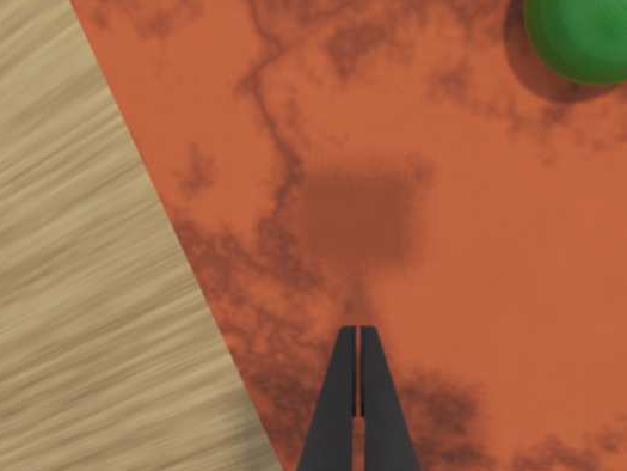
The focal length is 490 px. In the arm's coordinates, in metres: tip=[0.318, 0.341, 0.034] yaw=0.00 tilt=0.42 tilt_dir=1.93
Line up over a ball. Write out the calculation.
Ball: at (612, 19)
Going straight down, the gripper lands at: (398, 207)
Gap right in the image ≈ 0.066 m
Gap up in the image ≈ 0.072 m
Image right, in the arm's axes = (cos(yaw), sin(yaw)) = (cos(0.00), sin(0.00)) = (1.000, 0.000)
Image up, in the arm's axes = (-sin(yaw), cos(yaw)) = (0.000, 1.000)
Move = gap right * image right + gap up * image up = 0.066 * (1.000, 0.000) + 0.072 * (0.000, 1.000) = (0.066, 0.072) m
Goal = tip + move = (0.318, 0.341) + (0.066, 0.072) = (0.384, 0.413) m
Length of the move = sqrt(0.066^2 + 0.072^2) = 0.098 m
Lined up before the move (within 0.02 m)? 0.098 >= 0.02, so no
